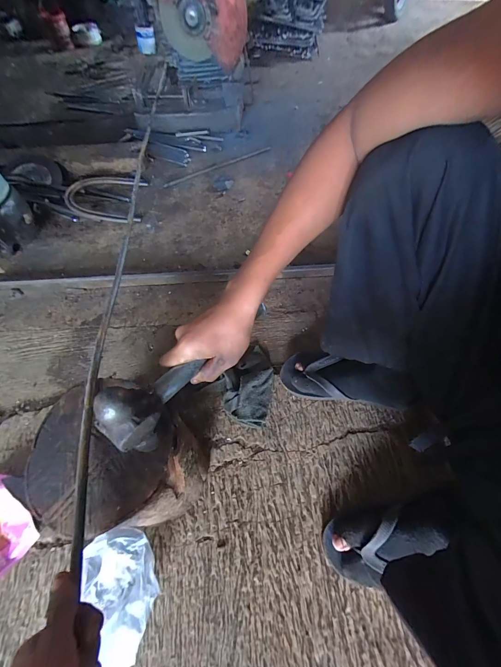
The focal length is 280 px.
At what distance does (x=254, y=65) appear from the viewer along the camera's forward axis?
5.083 feet

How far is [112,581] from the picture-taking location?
17.23 inches

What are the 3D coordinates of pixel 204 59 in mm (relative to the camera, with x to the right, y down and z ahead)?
(-209, -1249, 1278)

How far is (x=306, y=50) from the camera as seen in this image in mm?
1632

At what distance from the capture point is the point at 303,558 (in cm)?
46.7

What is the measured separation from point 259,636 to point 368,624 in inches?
6.62

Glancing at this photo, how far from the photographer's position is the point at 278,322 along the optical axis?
2.270ft

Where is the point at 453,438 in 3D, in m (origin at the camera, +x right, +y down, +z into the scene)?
(0.297, 0.154, 0.410)

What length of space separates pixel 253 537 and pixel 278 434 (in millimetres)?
176

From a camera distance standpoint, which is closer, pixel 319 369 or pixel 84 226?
pixel 319 369

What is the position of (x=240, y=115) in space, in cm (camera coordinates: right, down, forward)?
(-4.6, -96.0, 123.5)

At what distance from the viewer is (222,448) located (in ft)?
1.800

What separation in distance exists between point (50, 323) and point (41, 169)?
705mm

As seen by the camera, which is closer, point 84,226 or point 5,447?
point 5,447

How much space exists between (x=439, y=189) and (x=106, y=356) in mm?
672

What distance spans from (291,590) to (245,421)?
0.273 meters

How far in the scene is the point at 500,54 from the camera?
18.6 centimetres

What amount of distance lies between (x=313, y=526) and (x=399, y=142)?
55.7cm

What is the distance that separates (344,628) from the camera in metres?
0.428

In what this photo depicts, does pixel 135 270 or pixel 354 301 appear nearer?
pixel 354 301

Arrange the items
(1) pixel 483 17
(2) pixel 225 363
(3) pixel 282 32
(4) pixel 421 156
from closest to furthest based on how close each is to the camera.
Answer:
(1) pixel 483 17
(4) pixel 421 156
(2) pixel 225 363
(3) pixel 282 32

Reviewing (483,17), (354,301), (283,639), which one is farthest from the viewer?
(283,639)

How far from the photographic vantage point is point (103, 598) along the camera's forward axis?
436 millimetres
